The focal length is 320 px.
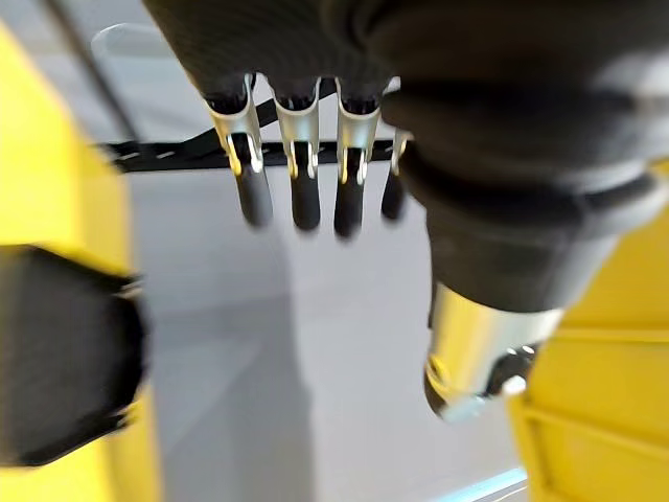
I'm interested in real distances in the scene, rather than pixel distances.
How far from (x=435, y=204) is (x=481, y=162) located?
1.2 centimetres

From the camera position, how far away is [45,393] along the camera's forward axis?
0.23 metres

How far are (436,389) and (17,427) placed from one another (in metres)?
0.27

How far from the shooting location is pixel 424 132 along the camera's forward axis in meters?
0.06

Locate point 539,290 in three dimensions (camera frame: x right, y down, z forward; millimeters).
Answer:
(40, 6, 65)

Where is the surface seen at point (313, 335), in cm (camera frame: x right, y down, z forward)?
(-7.5, 18.1, 75.3)

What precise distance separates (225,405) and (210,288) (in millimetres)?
246

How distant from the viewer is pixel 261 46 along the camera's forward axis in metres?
0.06

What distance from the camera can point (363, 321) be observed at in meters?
0.81

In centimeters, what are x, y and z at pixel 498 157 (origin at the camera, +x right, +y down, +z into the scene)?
(2.4, -1.6, 4.9)

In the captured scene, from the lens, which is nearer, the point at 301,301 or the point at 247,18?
the point at 247,18

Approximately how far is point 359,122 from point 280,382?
660 millimetres

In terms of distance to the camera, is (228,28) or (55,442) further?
(55,442)

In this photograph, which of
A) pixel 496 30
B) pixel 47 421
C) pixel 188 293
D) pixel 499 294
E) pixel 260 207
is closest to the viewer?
pixel 496 30

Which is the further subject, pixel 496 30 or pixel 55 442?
pixel 55 442

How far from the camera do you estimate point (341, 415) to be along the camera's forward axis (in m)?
0.73

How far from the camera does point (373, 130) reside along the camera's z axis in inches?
5.78

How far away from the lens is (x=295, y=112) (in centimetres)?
12.5

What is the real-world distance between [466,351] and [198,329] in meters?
0.69

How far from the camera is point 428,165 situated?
0.06 m

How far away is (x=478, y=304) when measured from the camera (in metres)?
0.07

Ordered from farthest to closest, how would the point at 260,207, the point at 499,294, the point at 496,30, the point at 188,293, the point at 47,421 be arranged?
1. the point at 188,293
2. the point at 47,421
3. the point at 260,207
4. the point at 499,294
5. the point at 496,30

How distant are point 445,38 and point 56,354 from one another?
12.64 inches
